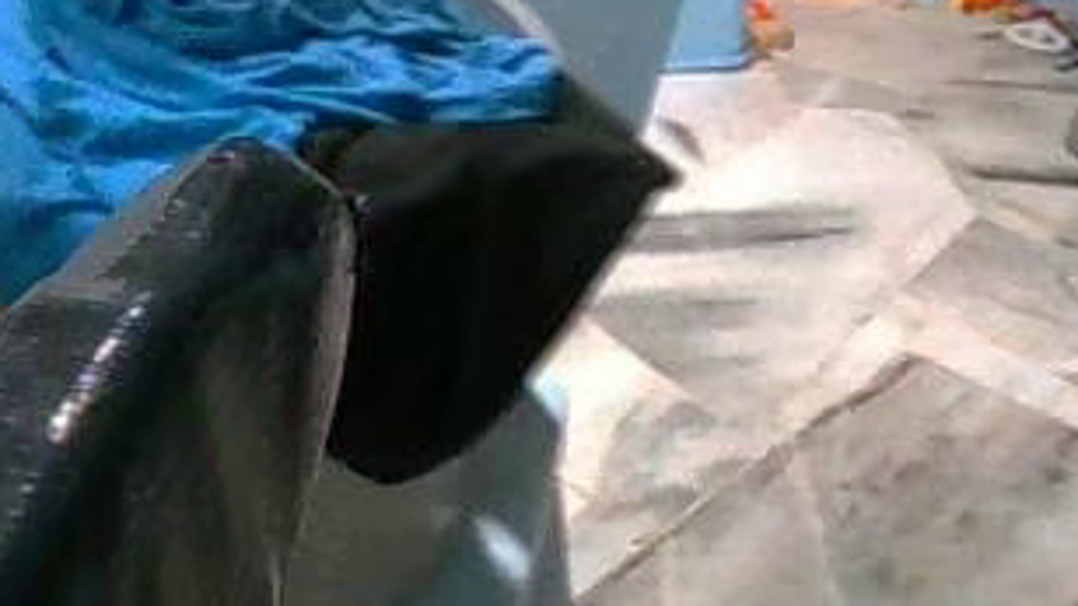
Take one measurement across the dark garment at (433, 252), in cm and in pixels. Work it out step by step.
Actual size: about 12.8 cm
Opposite edges: (306, 153), (552, 345)
Size in pixels = sqrt((552 - 306)^2 + (345 - 153)^2) = 312 px
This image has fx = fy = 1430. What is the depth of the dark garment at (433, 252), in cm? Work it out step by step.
Distance = focal length * actual size / size in pixels = 1430 * 12.8 / 312 = 58.7 cm
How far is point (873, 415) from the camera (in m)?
1.47
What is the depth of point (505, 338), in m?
0.59
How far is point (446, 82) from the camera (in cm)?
63.0
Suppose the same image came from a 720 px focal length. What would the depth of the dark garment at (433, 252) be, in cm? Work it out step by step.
Distance = focal length * actual size / size in pixels = 720 * 12.8 / 312 = 29.5 cm
